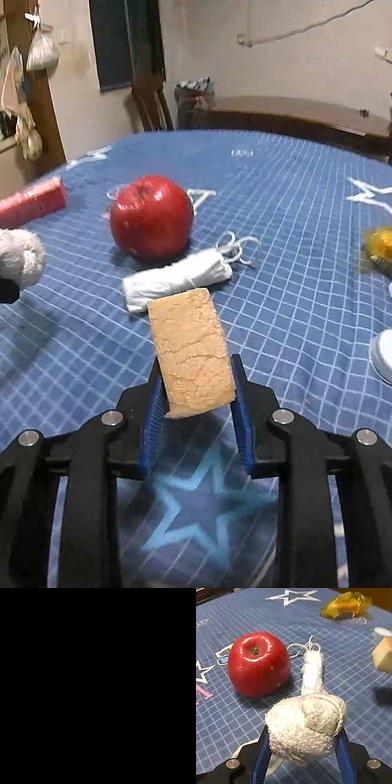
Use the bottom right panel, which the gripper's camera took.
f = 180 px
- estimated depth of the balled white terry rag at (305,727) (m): 0.087
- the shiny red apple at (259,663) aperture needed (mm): 73
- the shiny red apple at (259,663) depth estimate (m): 0.185
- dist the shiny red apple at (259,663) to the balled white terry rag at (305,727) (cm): 11.7
